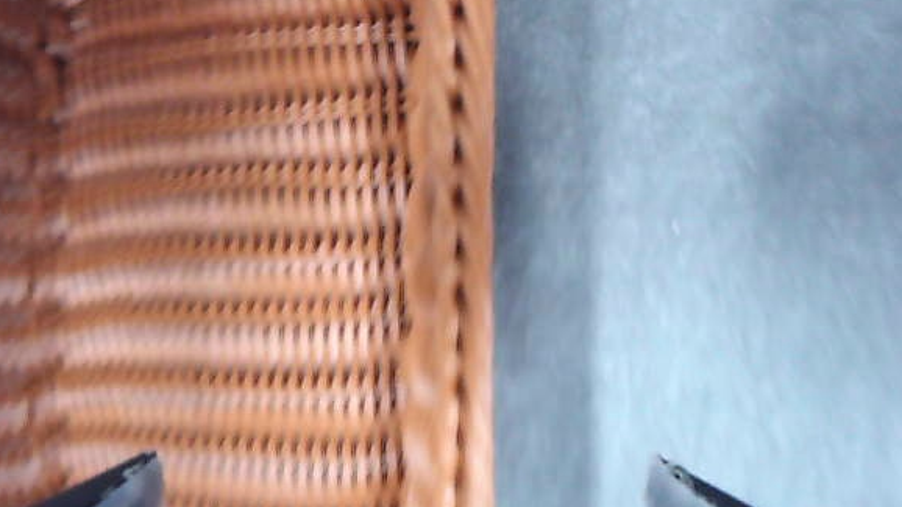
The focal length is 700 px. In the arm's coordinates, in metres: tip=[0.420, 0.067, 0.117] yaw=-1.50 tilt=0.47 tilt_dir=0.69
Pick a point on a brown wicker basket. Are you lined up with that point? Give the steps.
Brown wicker basket: pixel (200, 183)
Spot straight below the gripper: (464, 444)
Offset right in the picture ≈ -0.098 m
Offset up in the picture ≈ 0.076 m
Picture right, in the arm's axes = (cos(yaw), sin(yaw)) = (cos(-1.50), sin(-1.50)) = (0.071, -0.997)
Picture up, in the arm's axes = (-sin(yaw), cos(yaw)) = (0.997, 0.071)
Move = offset right × picture right + offset up × picture up = -0.098 × (0.071, -0.997) + 0.076 × (0.997, 0.071) = (0.069, 0.103) m
New position = tip + move = (0.420, 0.067) + (0.069, 0.103) = (0.489, 0.170) m
Distance to move = √(0.069² + 0.103²) = 0.124 m
Lined up (within 0.02 m)? 0.124 ≥ 0.02, so no
